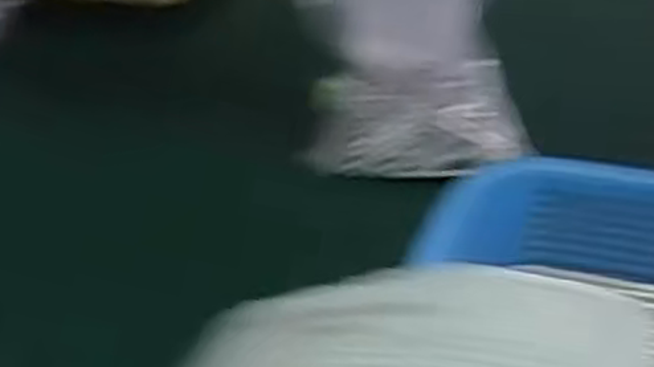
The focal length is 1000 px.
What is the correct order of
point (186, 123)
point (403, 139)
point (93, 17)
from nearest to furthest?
1. point (403, 139)
2. point (93, 17)
3. point (186, 123)

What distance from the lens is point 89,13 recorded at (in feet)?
3.20

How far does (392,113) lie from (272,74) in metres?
0.48

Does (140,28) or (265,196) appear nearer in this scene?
(140,28)

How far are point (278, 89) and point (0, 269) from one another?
35.3 centimetres

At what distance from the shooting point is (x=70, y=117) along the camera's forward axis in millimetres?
1046

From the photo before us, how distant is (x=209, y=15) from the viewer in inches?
42.38

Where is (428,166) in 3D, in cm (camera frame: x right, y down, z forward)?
(6.9, -1.2, 67.4)

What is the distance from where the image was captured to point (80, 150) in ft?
3.48

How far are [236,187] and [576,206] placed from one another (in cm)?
64.1

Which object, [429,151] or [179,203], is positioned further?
[179,203]

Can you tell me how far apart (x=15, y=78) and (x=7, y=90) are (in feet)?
0.05

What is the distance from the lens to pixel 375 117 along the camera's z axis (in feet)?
2.21

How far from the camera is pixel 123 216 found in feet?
3.65

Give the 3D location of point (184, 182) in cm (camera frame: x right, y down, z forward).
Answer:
(-16.0, -0.2, 113.8)

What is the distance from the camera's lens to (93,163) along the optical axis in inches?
42.13

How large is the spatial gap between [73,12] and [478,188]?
54.9 cm

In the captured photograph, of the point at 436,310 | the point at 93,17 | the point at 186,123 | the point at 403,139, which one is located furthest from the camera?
the point at 186,123

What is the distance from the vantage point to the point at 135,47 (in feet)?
3.49

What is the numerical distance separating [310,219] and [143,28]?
0.972ft

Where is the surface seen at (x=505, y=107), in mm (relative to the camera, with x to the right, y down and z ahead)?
(123, -52, 680)

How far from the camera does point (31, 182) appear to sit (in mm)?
1042

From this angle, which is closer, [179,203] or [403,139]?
[403,139]
